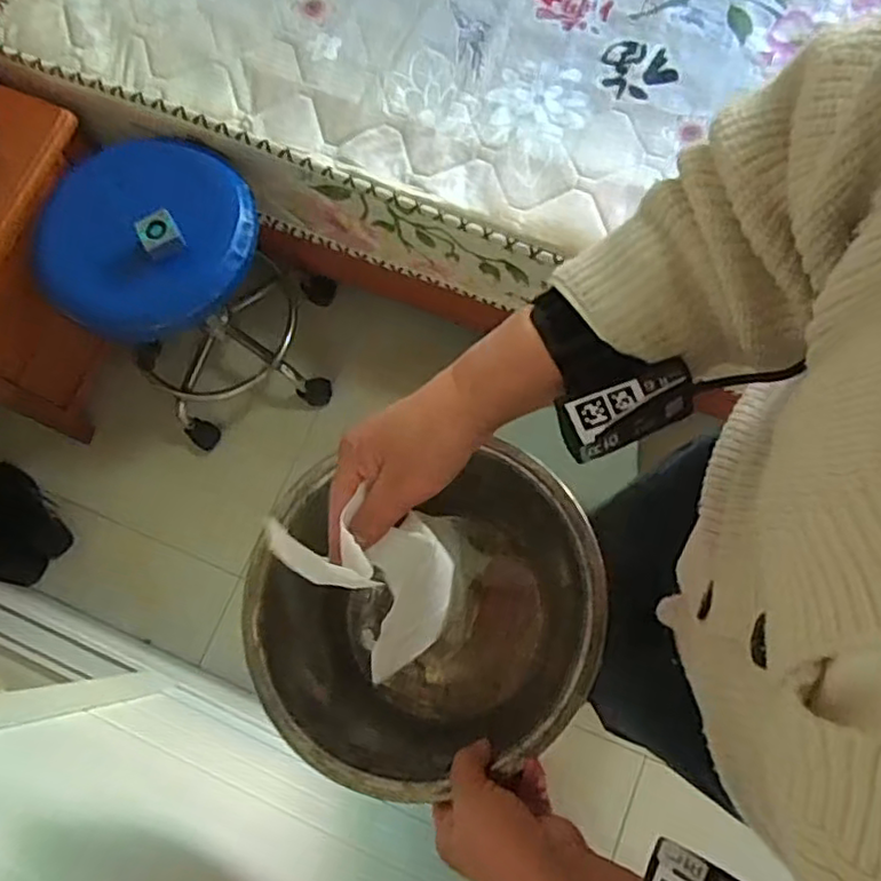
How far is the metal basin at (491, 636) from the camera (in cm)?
52.3
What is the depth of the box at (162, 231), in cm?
99.1
